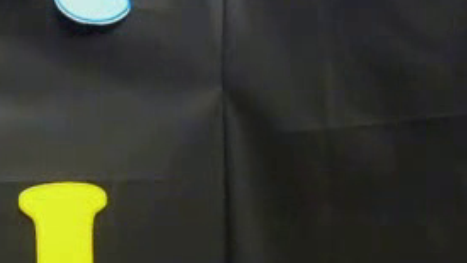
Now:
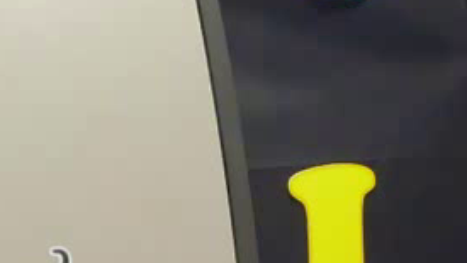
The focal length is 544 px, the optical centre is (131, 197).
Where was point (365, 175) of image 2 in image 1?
[96, 194]
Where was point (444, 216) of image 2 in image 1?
[175, 236]
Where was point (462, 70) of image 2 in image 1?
[207, 99]
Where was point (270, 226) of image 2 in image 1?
out of view
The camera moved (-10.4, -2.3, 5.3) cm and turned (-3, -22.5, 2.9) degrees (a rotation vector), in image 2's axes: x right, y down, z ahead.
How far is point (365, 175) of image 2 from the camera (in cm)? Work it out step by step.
In image 1: (96, 194)
Lens distortion: too large to triangulate
Estimated depth ~ 99.7 cm
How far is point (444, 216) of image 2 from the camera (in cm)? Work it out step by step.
In image 1: (175, 236)
Lens distortion: too large to triangulate
Estimated depth ~ 99.9 cm
